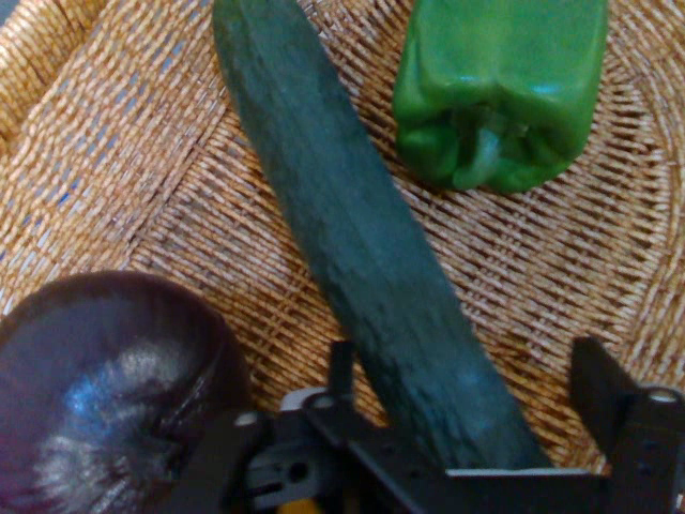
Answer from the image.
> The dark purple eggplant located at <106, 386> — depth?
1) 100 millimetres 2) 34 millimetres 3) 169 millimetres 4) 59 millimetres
3) 169 millimetres
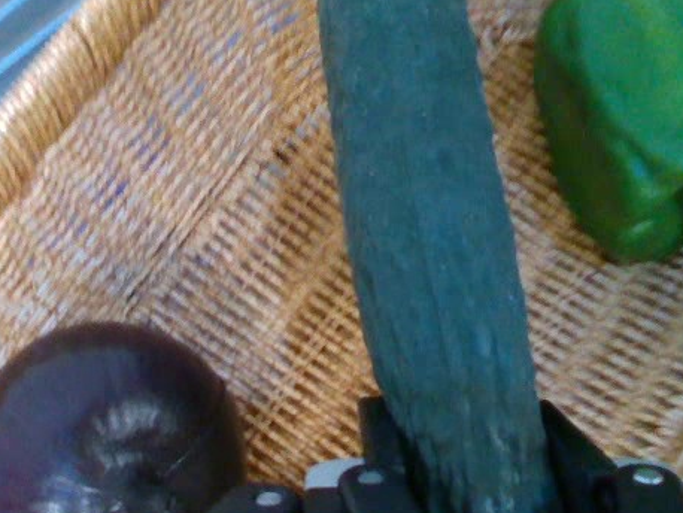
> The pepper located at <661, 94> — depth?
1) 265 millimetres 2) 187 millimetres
1) 265 millimetres
